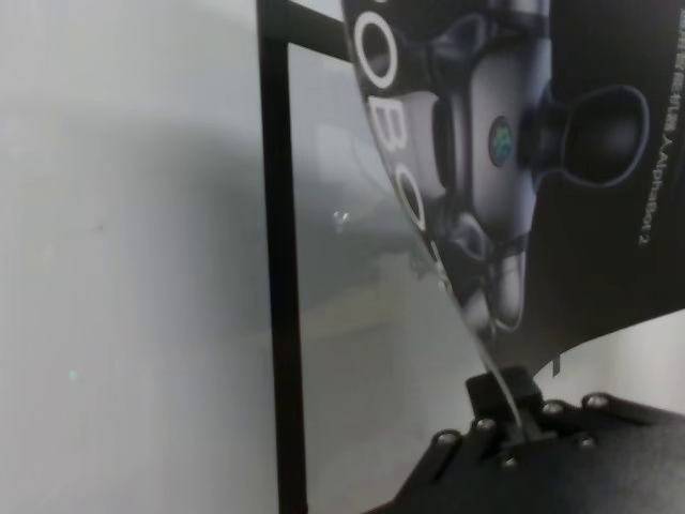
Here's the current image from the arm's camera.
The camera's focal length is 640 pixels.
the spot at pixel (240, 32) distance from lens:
22 cm
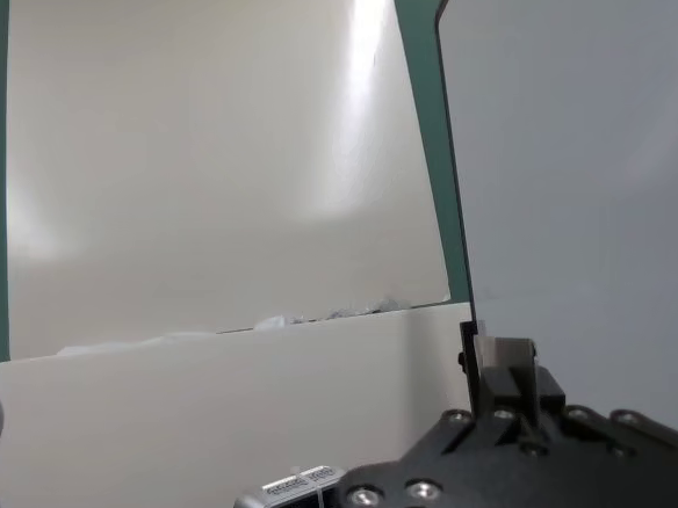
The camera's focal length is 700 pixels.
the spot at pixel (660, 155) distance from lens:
45 cm
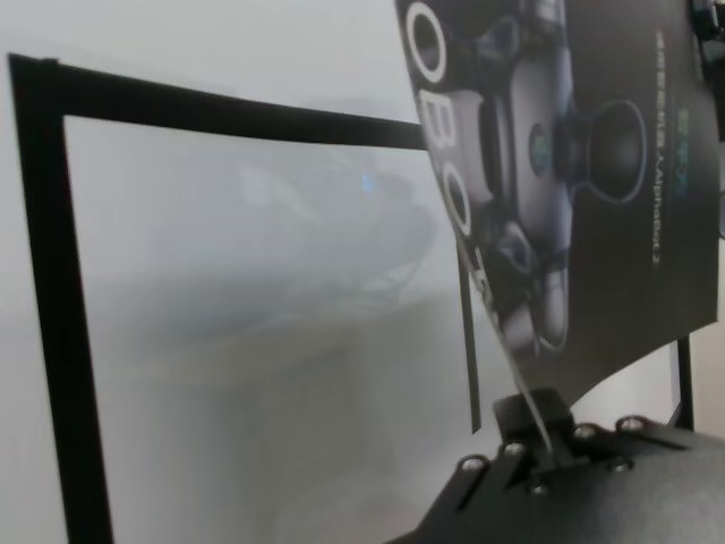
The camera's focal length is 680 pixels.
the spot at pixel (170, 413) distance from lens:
24 cm
